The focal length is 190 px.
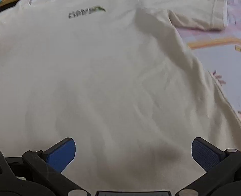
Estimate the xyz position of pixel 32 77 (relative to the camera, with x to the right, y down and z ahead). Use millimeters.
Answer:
(-127, -29, 248)

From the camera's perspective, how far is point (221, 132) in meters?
0.167

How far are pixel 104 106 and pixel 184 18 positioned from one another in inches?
7.89

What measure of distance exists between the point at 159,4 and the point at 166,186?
1.108 ft

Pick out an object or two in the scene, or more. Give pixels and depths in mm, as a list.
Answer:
- cream T-shirt [93, 68]: 243 mm

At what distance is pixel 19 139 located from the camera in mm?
189

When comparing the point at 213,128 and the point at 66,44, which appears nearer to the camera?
the point at 213,128

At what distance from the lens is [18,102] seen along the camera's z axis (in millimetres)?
223

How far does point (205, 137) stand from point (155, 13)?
0.208m

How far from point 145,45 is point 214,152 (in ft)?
0.648

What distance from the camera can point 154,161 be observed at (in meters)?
0.161

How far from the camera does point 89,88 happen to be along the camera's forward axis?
0.730 ft

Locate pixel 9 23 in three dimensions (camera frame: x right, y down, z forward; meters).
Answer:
(-0.288, -0.185, 0.393)

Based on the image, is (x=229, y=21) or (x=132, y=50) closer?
(x=132, y=50)

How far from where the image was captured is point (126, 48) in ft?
0.854

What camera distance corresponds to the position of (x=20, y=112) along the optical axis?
0.694ft

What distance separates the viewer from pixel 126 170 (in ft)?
0.522

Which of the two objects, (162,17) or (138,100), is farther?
(162,17)
